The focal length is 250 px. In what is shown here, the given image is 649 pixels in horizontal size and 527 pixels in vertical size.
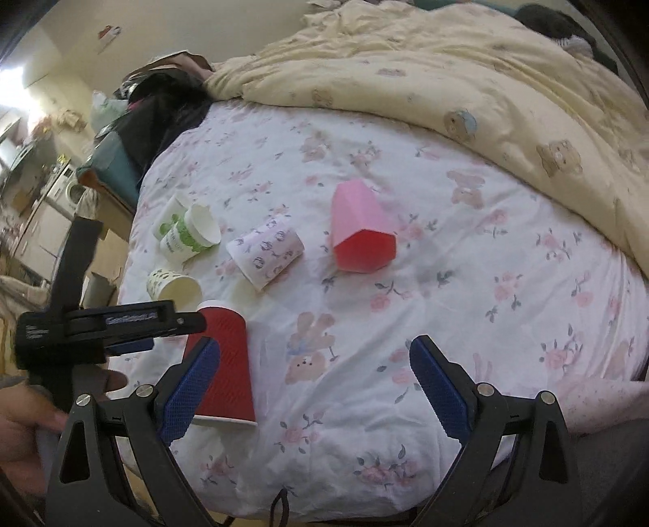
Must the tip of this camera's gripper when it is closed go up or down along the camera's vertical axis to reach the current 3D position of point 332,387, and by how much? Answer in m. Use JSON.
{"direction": "down", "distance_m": 0.073}

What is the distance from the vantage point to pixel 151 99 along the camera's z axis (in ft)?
2.189

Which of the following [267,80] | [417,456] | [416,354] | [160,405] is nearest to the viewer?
[160,405]

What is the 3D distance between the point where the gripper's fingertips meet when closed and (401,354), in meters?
0.121

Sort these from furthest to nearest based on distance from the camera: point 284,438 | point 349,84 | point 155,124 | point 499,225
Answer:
point 155,124 → point 349,84 → point 499,225 → point 284,438

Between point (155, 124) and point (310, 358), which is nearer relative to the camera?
point (310, 358)

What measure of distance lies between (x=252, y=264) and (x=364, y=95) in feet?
1.142

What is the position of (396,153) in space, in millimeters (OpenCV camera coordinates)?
(119, -170, 324)

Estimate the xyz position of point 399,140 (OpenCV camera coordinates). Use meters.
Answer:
(0.132, -0.201, 0.334)

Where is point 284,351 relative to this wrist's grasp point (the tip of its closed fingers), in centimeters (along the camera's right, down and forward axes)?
(-3.2, 4.9, 12.3)

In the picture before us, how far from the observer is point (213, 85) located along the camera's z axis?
70.8 cm

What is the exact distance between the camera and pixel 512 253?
0.665ft

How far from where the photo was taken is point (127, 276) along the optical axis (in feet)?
1.266

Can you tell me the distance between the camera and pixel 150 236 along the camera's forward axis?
43.5 cm

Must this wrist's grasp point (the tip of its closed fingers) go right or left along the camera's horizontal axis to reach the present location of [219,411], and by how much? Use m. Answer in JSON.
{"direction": "left", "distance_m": 0.081}

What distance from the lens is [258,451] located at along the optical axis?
193mm

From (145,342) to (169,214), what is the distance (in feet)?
0.762

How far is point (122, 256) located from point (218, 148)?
1457 mm

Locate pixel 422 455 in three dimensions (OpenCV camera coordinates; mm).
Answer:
(89, 153, 149)

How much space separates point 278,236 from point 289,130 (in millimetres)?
332

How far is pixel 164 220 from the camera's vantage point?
1.208 feet

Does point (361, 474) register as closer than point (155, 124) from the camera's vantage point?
Yes

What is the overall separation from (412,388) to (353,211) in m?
0.176

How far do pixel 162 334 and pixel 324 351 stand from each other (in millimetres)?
151

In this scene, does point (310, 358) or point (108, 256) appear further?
point (108, 256)

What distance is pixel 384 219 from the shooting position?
0.786 ft

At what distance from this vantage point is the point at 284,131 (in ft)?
1.545
